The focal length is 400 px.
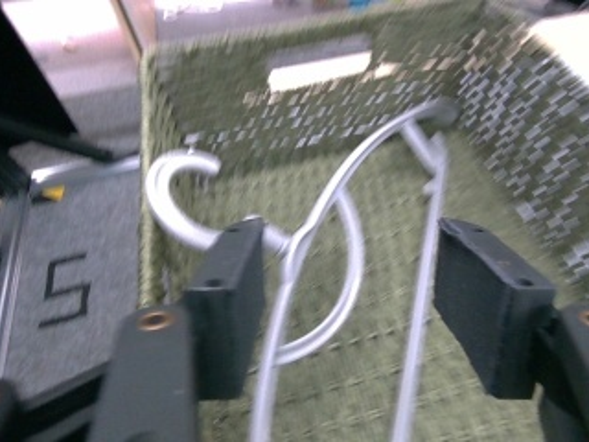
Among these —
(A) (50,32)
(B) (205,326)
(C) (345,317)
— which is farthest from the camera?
(A) (50,32)

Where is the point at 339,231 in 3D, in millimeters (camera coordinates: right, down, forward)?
(36, 8, 310)

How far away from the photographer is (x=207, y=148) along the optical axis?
13.33 inches

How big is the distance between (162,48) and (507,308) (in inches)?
10.76

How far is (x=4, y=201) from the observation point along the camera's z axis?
1.234 meters

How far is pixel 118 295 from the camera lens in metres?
1.047

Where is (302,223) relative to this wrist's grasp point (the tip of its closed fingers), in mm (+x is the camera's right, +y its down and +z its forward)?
(-10, -5, 205)

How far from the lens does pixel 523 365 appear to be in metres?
0.073

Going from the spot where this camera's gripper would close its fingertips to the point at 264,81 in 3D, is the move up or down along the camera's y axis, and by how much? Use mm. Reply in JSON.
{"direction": "up", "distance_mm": 114}

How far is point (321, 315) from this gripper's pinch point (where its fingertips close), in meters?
0.169

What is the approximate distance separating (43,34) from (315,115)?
6.049ft

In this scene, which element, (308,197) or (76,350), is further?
(76,350)

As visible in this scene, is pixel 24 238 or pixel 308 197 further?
pixel 24 238

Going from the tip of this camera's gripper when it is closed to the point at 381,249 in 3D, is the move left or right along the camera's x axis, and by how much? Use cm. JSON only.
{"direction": "right", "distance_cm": 4.9}

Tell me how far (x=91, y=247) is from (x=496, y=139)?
111.9 cm

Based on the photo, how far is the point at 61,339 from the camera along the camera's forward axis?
0.993 m

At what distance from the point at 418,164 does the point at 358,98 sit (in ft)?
0.254

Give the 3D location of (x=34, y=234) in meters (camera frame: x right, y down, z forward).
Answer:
(-0.748, 0.040, 1.195)

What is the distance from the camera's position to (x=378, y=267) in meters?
0.289

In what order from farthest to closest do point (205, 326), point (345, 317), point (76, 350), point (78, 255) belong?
point (78, 255) > point (76, 350) > point (345, 317) > point (205, 326)

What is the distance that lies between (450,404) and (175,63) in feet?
0.931

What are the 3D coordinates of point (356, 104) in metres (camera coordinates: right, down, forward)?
(0.053, -0.100, 0.338)

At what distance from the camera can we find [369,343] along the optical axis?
0.848ft

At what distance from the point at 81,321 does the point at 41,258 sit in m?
0.258

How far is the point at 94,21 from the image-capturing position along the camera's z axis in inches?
68.03

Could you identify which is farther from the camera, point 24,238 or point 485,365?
point 24,238

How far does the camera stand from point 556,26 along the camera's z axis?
48.4cm
